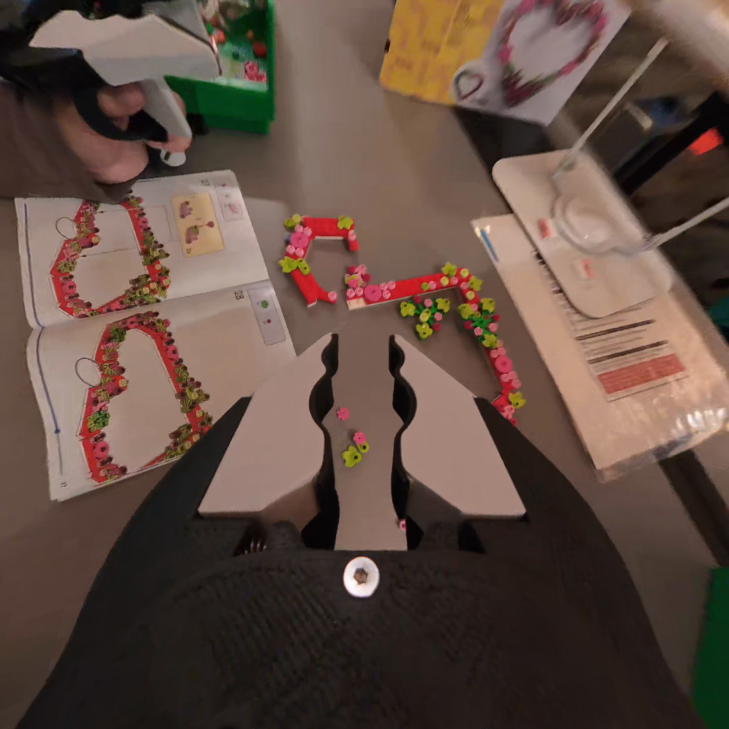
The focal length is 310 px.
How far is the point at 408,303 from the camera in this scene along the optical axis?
292mm

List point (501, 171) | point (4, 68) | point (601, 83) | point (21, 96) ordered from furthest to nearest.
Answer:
point (601, 83) → point (501, 171) → point (21, 96) → point (4, 68)

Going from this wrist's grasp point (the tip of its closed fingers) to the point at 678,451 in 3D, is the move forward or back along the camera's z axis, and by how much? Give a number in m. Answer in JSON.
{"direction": "forward", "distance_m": 0.145}

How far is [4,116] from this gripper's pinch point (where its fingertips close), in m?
0.293

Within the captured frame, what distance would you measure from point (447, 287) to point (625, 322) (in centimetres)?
21.4

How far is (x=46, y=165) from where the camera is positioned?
0.226 m

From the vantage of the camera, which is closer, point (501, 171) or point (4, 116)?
point (4, 116)

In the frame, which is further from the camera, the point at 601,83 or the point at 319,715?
the point at 601,83

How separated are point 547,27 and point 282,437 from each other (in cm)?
50.9

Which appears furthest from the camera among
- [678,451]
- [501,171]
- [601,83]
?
[601,83]

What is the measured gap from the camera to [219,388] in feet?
0.766

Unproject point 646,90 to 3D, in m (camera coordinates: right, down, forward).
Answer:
(2.009, -1.952, 2.179)

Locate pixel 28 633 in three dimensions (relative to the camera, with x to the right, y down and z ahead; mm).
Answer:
(-191, 153, 174)

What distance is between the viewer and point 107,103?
18.0cm

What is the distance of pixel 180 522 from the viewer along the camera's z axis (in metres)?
0.062

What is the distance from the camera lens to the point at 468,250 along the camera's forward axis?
32.9 centimetres

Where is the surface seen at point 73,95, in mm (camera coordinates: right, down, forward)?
(-168, -155, 177)

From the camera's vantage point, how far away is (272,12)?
0.774ft

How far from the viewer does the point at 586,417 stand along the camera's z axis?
11.36 inches

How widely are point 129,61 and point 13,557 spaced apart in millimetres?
284

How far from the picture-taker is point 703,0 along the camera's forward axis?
0.699 feet

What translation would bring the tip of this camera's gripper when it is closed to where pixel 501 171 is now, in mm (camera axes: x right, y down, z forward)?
(168, -222, 221)

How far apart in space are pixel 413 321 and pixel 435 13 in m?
0.328

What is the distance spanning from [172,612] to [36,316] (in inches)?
11.09

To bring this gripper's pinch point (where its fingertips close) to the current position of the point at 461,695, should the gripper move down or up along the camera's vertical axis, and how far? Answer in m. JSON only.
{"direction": "down", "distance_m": 0.056}

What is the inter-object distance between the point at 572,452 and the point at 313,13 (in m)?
0.614
